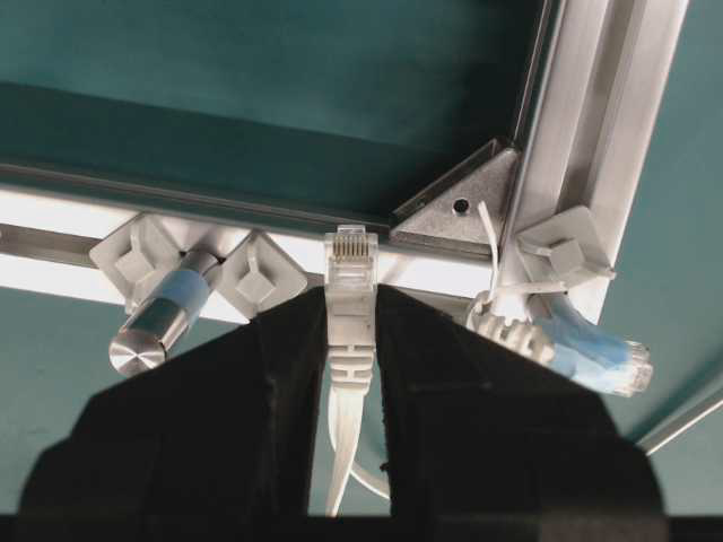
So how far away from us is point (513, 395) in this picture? 3.5 inches
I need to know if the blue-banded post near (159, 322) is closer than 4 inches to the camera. no
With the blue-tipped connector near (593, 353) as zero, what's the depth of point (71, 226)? 1.5 inches
